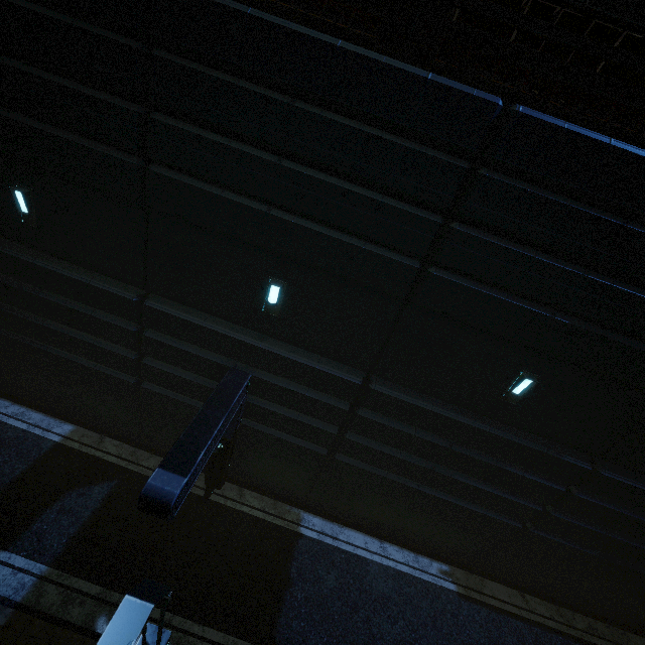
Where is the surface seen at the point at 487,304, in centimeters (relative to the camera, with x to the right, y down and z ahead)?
(331, -35, 648)

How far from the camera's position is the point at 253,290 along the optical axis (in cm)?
752

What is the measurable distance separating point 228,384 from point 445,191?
6.25 metres

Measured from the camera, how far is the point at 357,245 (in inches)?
252

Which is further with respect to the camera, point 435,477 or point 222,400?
point 435,477

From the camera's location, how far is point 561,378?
716cm

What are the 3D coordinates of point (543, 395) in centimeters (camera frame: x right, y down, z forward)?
(510, 168, 743)

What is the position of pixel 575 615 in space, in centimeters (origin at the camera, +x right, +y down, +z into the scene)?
(842, 973, 1072)

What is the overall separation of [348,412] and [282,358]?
7.49ft

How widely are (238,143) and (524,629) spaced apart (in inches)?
607

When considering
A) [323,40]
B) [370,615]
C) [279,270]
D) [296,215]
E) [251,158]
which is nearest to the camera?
[323,40]

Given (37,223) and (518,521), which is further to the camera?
(518,521)

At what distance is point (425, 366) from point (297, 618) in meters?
7.46

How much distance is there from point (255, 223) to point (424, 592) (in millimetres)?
11738

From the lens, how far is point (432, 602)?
32.0 ft

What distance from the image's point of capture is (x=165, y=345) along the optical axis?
8484 millimetres

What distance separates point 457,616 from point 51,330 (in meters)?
14.4

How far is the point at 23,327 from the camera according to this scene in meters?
9.12

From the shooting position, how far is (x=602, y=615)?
35.7 ft

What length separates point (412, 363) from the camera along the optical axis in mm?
7660

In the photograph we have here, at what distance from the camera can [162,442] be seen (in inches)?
425

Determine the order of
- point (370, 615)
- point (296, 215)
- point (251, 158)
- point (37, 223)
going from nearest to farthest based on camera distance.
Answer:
point (251, 158) → point (296, 215) → point (37, 223) → point (370, 615)

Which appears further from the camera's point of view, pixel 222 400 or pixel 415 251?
pixel 222 400
